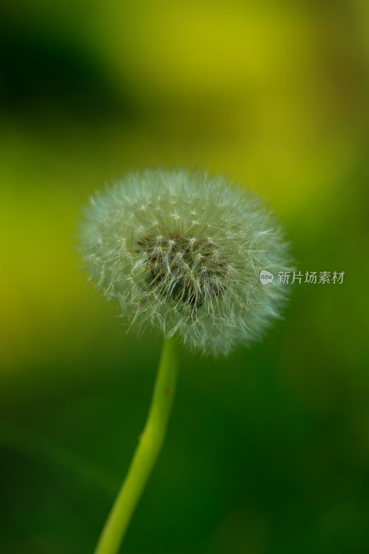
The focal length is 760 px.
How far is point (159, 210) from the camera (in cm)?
15.4
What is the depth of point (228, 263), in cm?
15.1
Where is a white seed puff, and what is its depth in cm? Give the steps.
Pixel: (186, 257)
Opposite edges: (88, 207), (280, 305)
Span in pixels = sqrt((280 - 88)^2 + (305 - 207)^2) = 216 px
Actual span ≈ 4.3 cm
Depth = focal length * actual span / span in pixels = 760 * 4.3 / 216 = 15.1 cm
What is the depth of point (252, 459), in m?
0.223
